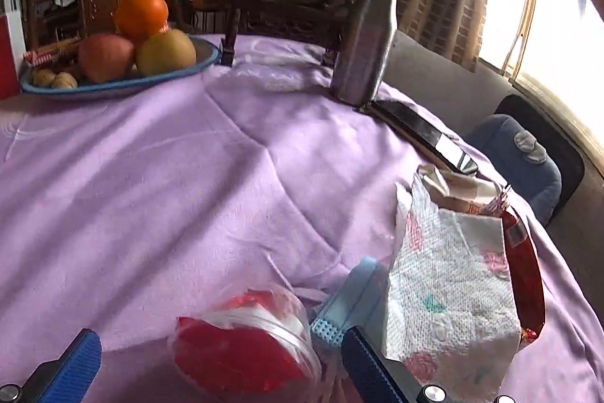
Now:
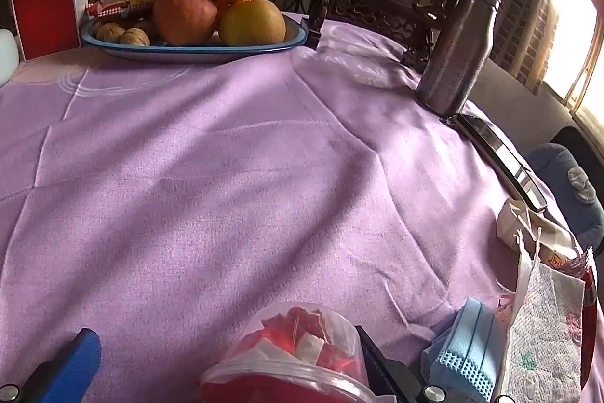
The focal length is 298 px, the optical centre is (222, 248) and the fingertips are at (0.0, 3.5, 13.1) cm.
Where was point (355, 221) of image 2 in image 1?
[237, 207]
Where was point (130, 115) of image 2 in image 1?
[55, 150]
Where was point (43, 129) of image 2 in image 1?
out of view
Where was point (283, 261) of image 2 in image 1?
[166, 247]
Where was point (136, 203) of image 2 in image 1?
[57, 219]
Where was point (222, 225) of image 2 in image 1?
[119, 226]
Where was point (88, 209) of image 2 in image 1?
[22, 227]
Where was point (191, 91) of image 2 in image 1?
[105, 123]
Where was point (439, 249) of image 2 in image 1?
[331, 220]
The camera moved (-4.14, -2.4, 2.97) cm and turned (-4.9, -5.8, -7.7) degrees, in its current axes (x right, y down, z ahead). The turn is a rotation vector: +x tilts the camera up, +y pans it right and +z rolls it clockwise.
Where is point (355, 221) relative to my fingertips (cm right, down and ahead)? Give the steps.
Same point in image 1: (237, 207)
Lens distortion: too large to triangulate
Estimated depth ≈ 15.4 cm
Right of the camera ≈ 7.4 cm
Down from the camera ≈ -1.5 cm
Offset = (right, down, depth) - fingertips = (7.4, -1.5, 15.4) - (0.0, 3.5, 13.1) = (7.4, -5.0, 2.3) cm
Would the fingertips close on that exact spot? no
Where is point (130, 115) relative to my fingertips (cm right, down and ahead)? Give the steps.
Same point in image 1: (55, 150)
Lens distortion: too large to triangulate
Estimated depth ≈ 19.5 cm
Right of the camera ≈ -6.8 cm
Down from the camera ≈ -9.7 cm
Offset = (right, down, depth) - fingertips = (-6.8, -9.7, 19.5) - (0.0, 3.5, 13.1) = (-6.8, -13.2, 6.4) cm
Would the fingertips close on that exact spot? no
